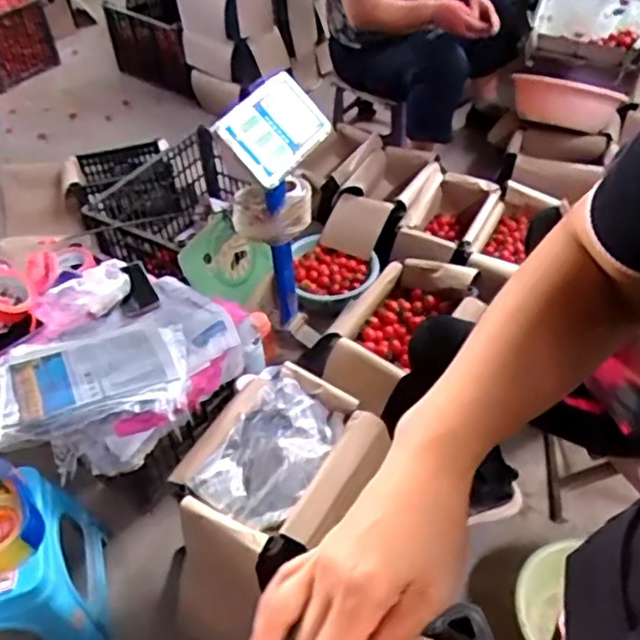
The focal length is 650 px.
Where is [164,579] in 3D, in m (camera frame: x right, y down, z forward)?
(-0.299, 0.498, 1.248)

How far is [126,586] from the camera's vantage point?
120.8cm

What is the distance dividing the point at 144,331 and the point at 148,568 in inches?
18.03

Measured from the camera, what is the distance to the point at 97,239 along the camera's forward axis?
1.564m

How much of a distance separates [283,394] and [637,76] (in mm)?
1680

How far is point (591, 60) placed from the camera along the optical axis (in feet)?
6.793

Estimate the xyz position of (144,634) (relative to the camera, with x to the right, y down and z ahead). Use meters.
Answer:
(-0.322, 0.577, 1.194)

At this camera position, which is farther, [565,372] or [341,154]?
[341,154]

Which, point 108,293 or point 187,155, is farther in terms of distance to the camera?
point 187,155

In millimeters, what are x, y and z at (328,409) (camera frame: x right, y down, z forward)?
(15, 160, 1161)

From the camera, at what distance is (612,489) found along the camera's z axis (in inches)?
51.55

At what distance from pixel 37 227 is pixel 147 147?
0.462m

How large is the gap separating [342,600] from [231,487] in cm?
77.2

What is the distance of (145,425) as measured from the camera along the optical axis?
1.149 meters

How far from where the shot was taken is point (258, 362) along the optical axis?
61.61 inches

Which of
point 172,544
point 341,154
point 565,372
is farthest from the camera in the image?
point 341,154

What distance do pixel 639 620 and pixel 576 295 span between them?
22.3 cm

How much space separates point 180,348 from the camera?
1235mm

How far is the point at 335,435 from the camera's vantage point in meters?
1.131

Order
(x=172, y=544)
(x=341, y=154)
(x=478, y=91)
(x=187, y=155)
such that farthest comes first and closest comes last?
(x=478, y=91)
(x=341, y=154)
(x=187, y=155)
(x=172, y=544)

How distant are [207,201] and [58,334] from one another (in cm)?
85.0

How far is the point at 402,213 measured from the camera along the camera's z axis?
5.880ft

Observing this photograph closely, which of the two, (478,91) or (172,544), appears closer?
(172,544)
